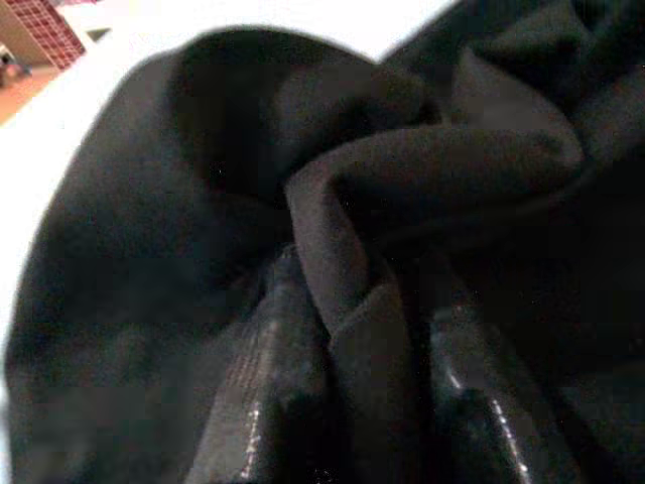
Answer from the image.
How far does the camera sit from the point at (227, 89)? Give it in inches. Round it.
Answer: 3 inches
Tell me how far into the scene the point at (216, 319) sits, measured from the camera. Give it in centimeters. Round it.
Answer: 10 centimeters
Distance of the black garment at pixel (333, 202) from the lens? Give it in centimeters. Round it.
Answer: 6 centimeters
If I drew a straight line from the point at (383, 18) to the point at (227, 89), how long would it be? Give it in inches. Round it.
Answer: 11 inches
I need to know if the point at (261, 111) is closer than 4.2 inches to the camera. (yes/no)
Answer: yes
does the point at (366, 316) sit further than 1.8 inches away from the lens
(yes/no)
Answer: yes
